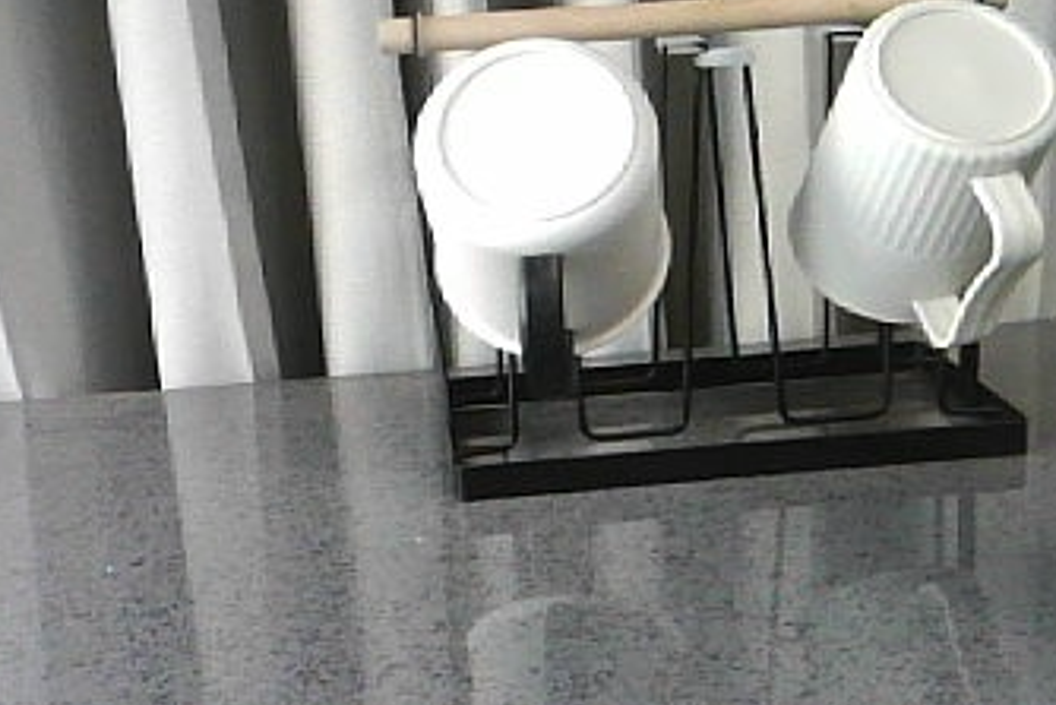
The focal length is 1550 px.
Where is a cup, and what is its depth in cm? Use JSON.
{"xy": [912, 216], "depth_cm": 54.8}
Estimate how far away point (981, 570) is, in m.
0.49
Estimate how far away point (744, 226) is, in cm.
74.0
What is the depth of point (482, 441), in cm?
62.2
